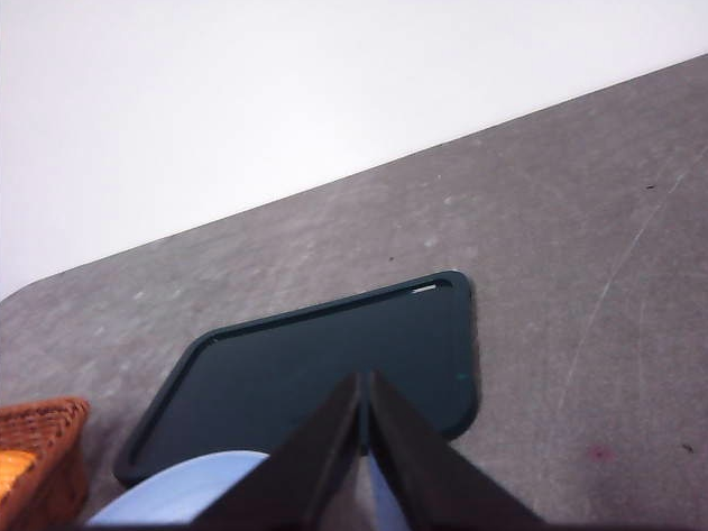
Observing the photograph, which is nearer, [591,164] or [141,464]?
[141,464]

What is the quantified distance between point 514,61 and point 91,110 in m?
0.610

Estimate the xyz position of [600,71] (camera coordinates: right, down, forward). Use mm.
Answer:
(309, -243, 633)

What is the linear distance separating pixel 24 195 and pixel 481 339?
0.845m

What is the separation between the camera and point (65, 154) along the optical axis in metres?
0.813

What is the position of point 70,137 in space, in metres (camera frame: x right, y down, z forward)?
(-0.439, -0.198, 0.797)

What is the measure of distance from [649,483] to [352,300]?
0.253m

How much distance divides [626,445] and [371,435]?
19.2 centimetres

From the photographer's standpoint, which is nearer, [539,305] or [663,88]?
[539,305]

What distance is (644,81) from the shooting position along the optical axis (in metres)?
0.608

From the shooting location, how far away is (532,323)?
0.332m

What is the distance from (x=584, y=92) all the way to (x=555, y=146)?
0.510 ft

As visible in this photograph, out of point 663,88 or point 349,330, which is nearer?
point 349,330

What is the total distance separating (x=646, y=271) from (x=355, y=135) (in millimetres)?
475

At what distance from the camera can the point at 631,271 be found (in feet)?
1.107

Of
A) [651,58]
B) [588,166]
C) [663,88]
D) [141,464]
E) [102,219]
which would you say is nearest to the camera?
[141,464]

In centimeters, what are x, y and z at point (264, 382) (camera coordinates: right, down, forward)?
(-6.8, 8.8, 38.6)

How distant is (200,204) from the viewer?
2.694ft

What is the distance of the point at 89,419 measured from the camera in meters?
0.454

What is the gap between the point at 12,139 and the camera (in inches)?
32.04

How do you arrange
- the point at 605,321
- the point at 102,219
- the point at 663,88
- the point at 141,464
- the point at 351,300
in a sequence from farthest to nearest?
the point at 102,219 > the point at 663,88 > the point at 351,300 > the point at 141,464 > the point at 605,321

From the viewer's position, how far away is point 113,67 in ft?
2.394

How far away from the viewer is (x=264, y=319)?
0.460m
